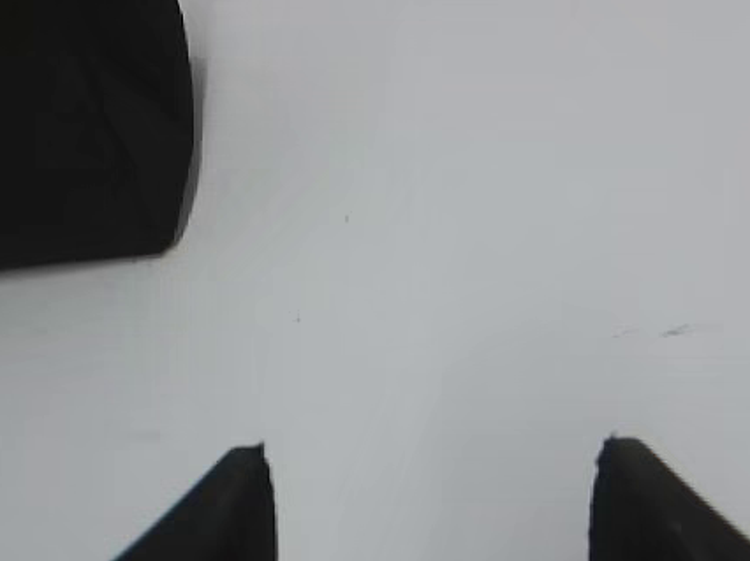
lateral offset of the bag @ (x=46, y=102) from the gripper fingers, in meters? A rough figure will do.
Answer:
Probably 0.16 meters left.
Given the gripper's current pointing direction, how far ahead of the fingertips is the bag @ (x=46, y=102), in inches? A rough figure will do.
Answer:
Estimated 11 inches.
